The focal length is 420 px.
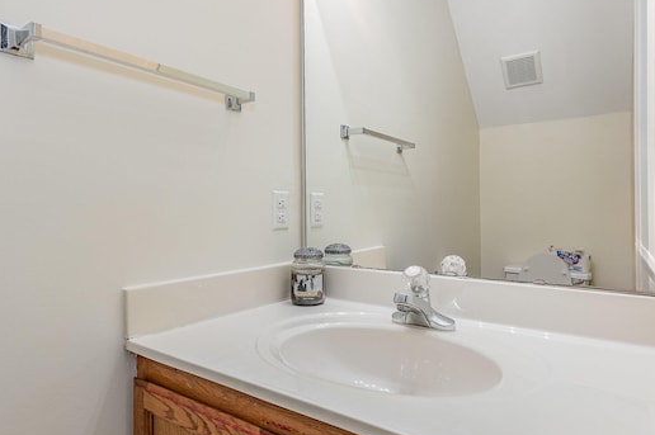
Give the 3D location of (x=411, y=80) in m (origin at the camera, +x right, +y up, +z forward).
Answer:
(0.24, 0.39, 1.21)

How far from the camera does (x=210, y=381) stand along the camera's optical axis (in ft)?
2.44

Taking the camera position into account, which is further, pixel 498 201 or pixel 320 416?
pixel 498 201

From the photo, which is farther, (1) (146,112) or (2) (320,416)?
(1) (146,112)

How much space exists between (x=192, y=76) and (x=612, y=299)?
3.34ft

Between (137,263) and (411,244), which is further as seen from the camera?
(411,244)

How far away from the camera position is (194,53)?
1048 mm

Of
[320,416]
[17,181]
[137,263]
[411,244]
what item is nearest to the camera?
[320,416]

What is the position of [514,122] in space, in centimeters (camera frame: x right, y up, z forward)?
(45, 23, 101)

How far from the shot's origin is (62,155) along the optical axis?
81 centimetres

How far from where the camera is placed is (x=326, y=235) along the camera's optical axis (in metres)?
1.37

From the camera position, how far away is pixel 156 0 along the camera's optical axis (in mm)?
972

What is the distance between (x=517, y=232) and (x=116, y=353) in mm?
944

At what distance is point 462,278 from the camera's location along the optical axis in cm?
104

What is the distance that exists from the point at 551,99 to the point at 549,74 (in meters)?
0.06

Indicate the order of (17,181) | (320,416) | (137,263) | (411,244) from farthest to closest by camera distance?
(411,244), (137,263), (17,181), (320,416)

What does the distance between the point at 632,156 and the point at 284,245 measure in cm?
91

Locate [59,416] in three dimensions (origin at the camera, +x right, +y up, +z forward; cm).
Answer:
(-51, -38, 80)

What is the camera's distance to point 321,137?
4.50 feet

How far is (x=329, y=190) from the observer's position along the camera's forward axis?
1373mm

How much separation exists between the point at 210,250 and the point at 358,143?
0.59 meters

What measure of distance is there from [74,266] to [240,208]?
1.41 ft

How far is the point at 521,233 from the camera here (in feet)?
3.27
